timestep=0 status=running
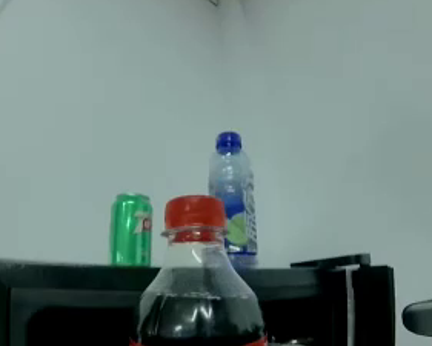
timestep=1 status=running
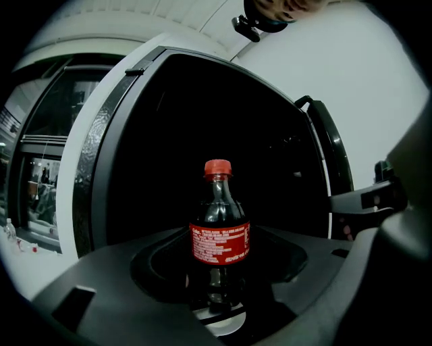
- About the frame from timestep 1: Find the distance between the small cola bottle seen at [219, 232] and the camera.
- roughly 6.8 cm
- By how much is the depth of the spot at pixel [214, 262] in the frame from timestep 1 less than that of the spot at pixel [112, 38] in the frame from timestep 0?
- 69.2 cm
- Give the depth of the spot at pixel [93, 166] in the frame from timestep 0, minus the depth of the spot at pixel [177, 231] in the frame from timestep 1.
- 47.8 cm
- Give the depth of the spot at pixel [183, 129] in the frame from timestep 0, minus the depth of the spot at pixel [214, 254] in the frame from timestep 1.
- 74.7 cm
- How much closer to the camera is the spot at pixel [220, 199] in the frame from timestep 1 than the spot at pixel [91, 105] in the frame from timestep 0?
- 52.9 cm
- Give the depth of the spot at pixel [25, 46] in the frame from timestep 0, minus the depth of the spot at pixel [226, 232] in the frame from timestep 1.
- 46.6 cm
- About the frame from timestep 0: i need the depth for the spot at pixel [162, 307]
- roughly 8.2 cm
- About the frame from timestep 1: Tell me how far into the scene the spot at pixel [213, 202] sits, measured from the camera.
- roughly 8.4 cm
